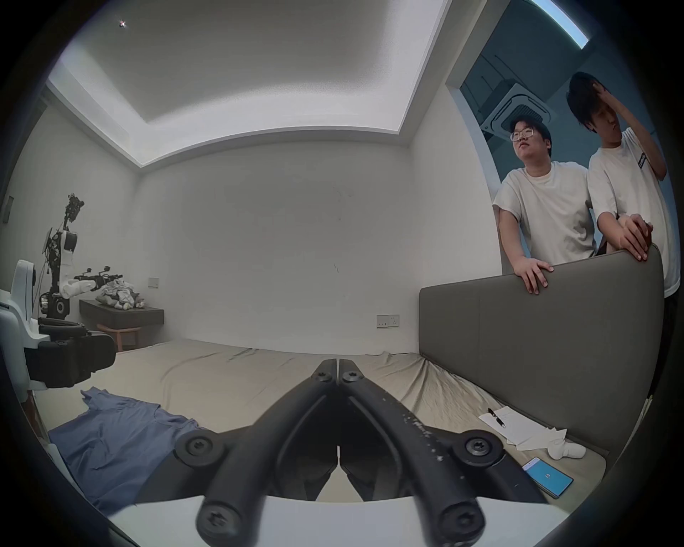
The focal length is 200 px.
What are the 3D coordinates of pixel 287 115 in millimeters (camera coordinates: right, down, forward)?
(-496, -1439, 1430)

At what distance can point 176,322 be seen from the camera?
1380 mm

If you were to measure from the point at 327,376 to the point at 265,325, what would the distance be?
4.888 feet

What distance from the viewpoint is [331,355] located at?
4.536ft

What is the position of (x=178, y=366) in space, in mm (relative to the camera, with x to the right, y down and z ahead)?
(-909, 514, 800)

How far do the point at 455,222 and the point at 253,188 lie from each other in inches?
62.26

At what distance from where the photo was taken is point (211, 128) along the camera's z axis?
1.376 meters

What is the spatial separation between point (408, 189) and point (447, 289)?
0.992 meters

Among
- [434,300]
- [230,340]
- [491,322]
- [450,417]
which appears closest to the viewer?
[450,417]

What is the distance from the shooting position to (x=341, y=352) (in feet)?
4.678

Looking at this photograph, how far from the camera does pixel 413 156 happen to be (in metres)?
1.599

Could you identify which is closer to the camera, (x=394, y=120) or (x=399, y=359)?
(x=399, y=359)

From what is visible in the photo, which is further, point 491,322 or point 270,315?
point 270,315

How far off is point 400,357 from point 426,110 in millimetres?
1930

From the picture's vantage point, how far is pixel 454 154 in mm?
960

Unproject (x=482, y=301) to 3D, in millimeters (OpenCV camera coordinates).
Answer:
(594, 117, 719)

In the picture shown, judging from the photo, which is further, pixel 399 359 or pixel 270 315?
pixel 270 315

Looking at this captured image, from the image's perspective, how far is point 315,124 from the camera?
4.915ft

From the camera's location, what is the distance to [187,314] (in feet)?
4.581

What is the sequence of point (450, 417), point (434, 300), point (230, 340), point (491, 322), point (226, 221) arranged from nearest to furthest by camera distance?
point (450, 417)
point (491, 322)
point (434, 300)
point (230, 340)
point (226, 221)

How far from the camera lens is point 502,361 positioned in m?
0.554

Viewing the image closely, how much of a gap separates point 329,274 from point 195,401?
1166 millimetres

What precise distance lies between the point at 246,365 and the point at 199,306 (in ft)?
2.572
